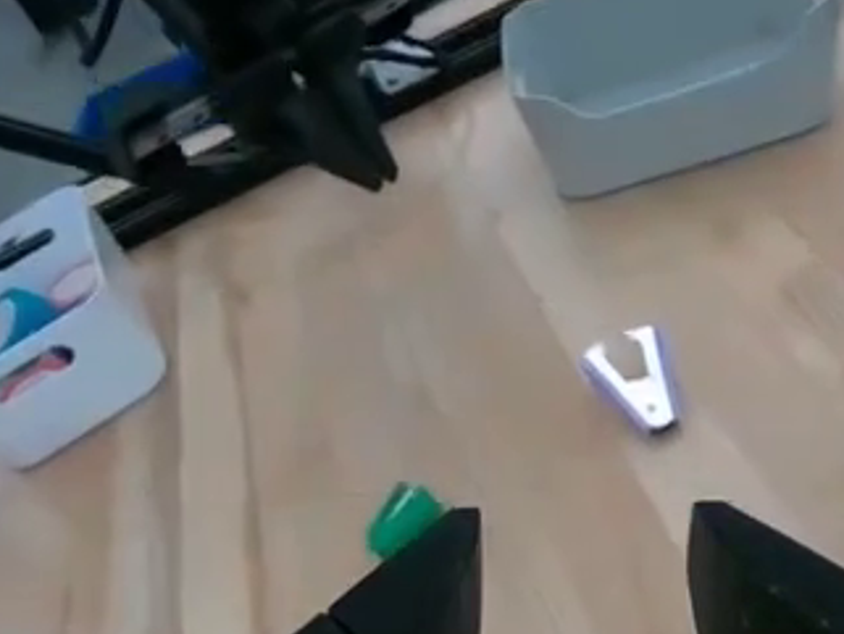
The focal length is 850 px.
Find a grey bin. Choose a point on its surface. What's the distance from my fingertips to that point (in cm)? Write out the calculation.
Where the fingertips would meet: at (584, 537), depth ≈ 10.9 cm
Grey bin: at (669, 59), depth ≈ 59.7 cm
Ahead = object depth − fingertip depth = 59.7 − 10.9 = 48.8 cm
Right of the fingertips ≈ 10.7 cm
Down from the fingertips ≈ -25.3 cm
Straight-line distance = √(ahead² + right² + down²) = √(48.8² + 10.7² + (-25.3)²) = 56.0 cm
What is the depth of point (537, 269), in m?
0.515
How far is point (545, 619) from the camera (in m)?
0.357
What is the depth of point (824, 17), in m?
0.462
